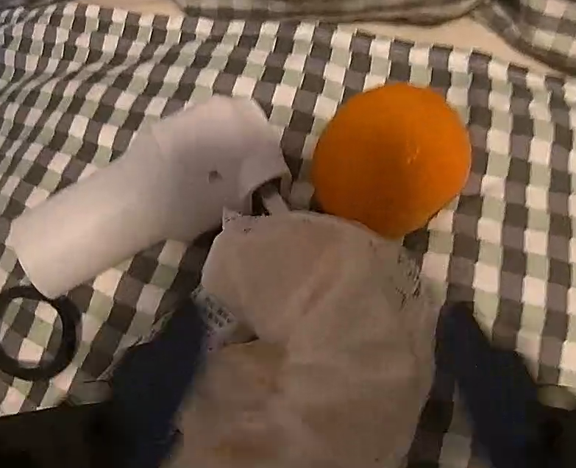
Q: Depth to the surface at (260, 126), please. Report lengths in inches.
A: 5.9 inches
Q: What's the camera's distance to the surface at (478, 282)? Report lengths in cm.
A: 14.6 centimeters
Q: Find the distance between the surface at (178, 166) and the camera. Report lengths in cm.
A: 14.1 centimeters
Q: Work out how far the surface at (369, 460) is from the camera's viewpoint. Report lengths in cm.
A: 9.4 centimeters
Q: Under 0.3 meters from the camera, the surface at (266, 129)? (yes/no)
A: yes
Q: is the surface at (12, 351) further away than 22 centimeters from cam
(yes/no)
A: no
